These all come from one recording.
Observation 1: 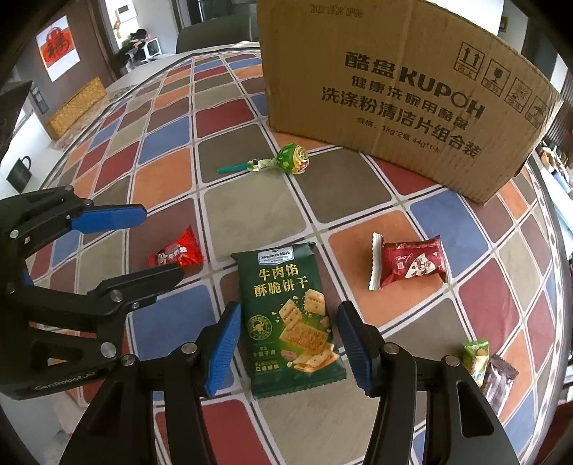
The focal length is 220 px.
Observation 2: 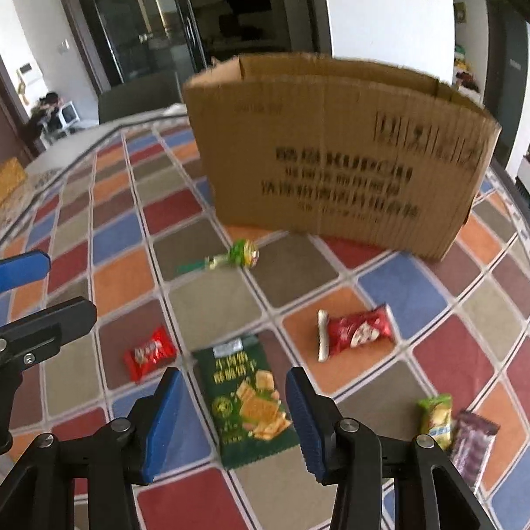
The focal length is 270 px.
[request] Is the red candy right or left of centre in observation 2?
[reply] right
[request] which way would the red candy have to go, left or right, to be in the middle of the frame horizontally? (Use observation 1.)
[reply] right
